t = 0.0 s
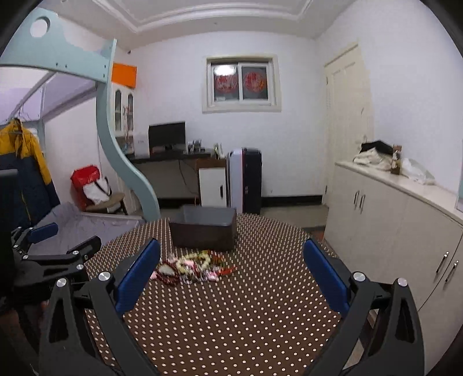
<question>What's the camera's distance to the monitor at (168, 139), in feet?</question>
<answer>7.0</answer>
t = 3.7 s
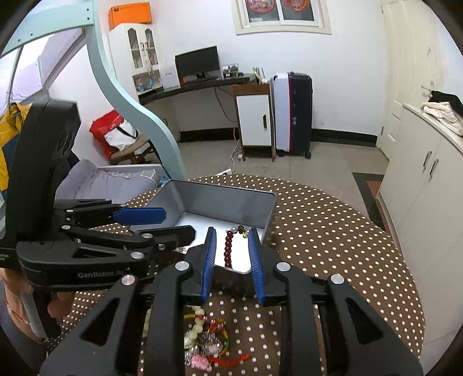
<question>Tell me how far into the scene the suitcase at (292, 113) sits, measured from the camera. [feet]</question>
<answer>4.4</answer>
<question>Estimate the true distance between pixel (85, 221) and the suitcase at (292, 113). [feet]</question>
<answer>5.0</answer>
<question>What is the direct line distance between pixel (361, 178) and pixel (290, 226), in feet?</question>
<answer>4.9</answer>
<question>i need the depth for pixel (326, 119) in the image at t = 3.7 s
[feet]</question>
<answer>5.7</answer>
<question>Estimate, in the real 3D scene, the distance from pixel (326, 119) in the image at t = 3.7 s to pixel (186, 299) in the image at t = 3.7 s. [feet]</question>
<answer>7.2</answer>
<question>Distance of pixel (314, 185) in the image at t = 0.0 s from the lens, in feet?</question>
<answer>7.8</answer>
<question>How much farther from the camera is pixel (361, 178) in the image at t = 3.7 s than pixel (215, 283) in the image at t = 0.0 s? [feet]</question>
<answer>3.2</answer>
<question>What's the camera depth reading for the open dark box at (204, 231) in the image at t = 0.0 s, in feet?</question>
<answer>1.2</answer>
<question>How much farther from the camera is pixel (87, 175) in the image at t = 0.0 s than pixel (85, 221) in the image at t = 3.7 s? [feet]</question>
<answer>4.3</answer>
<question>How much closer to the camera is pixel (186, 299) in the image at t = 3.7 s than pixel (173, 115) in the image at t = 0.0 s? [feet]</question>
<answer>6.8</answer>
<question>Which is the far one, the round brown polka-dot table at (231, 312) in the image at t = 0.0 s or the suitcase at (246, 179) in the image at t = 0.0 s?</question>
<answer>suitcase</answer>
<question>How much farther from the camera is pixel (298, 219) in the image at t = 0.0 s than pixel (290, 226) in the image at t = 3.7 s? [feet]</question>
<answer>5.8</answer>
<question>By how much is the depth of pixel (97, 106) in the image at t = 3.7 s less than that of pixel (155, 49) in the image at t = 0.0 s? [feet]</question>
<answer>1.9</answer>
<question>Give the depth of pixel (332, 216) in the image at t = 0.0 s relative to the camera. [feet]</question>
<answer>4.2</answer>
